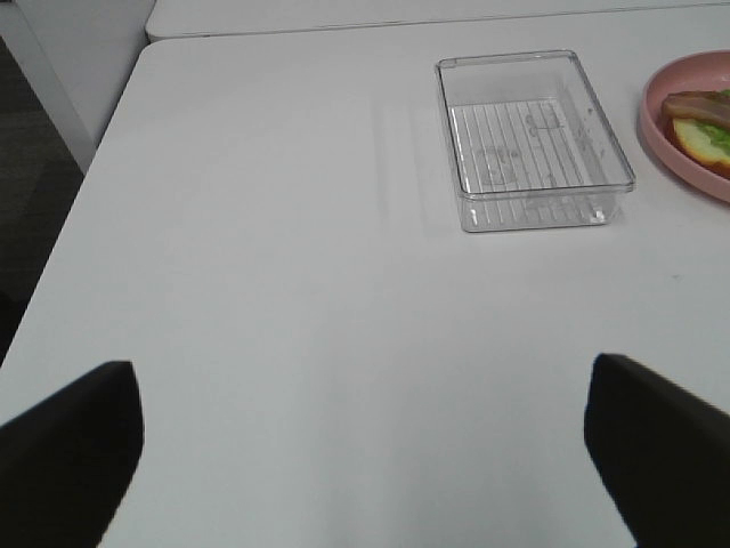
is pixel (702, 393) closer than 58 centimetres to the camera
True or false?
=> True
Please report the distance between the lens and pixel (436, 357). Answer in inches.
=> The depth is 15.5 inches.
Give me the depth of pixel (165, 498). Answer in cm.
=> Its depth is about 34.5 centimetres.
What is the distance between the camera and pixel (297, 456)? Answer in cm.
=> Approximately 35.7 centimetres.
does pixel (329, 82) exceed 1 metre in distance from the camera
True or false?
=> False
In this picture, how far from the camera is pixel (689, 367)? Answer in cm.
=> 38.2 centimetres or so.
